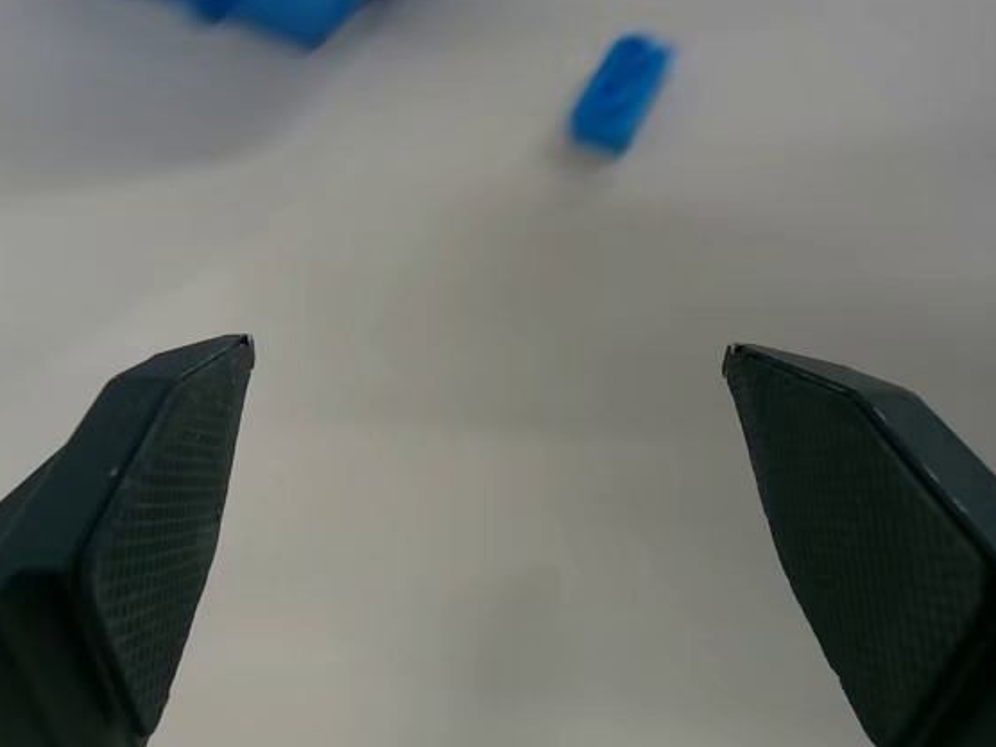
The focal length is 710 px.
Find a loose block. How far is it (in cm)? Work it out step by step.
Position in the image: (622, 90)
Edge pixels: (591, 77), (649, 109)
Span in the image = sqrt((649 - 591)^2 + (109 - 77)^2) = 66 px
Physical span ≈ 1.8 cm
Depth = focal length * physical span / span in the image = 710 * 1.8 / 66 = 19.4 cm
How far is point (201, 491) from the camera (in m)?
0.08
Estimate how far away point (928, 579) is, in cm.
6.1
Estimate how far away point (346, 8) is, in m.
0.20
